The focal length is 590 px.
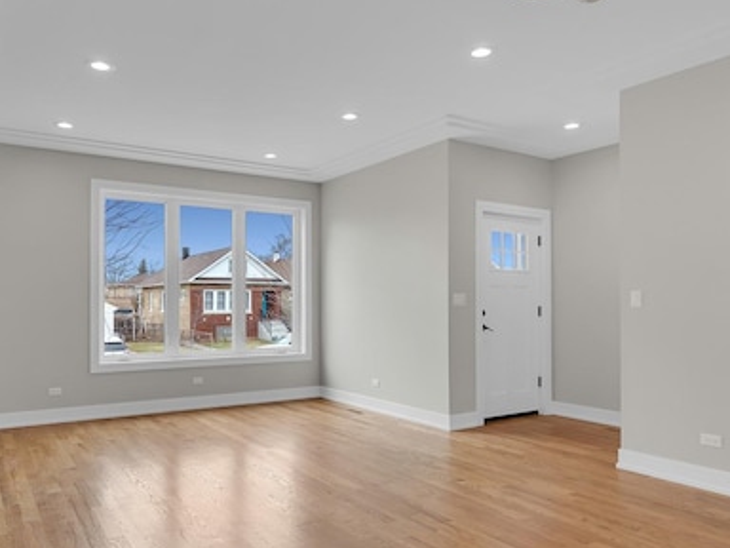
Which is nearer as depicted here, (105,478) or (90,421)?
(105,478)

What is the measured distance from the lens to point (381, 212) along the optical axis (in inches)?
253

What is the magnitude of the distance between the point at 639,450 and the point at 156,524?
10.6ft

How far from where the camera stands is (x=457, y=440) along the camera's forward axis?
5137 millimetres

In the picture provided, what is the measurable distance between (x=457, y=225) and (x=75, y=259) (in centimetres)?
381

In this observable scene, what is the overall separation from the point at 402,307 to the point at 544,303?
160 centimetres

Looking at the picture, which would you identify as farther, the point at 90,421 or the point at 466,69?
the point at 90,421

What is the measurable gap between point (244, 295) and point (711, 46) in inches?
197

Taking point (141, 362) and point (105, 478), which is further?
point (141, 362)

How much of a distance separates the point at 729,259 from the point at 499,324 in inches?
98.9

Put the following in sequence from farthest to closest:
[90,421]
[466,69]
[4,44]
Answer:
1. [90,421]
2. [466,69]
3. [4,44]

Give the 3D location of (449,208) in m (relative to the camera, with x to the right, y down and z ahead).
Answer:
(0.77, -0.60, 5.61)

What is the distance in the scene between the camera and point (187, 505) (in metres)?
3.37

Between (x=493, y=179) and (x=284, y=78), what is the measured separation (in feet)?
8.61

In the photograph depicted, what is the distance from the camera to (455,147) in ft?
18.7

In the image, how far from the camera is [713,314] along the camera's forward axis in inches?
153

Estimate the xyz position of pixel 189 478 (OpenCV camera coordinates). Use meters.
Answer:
(-1.21, 1.40, 3.88)

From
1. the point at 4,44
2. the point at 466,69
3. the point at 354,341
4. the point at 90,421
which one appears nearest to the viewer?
the point at 4,44

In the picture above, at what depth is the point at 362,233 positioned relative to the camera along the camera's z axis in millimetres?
6718

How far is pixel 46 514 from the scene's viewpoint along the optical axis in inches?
124

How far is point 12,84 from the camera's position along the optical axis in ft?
13.6

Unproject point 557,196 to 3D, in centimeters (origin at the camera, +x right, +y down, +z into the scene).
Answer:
(204, -81, 656)

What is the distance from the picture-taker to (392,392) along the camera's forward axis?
6.17m
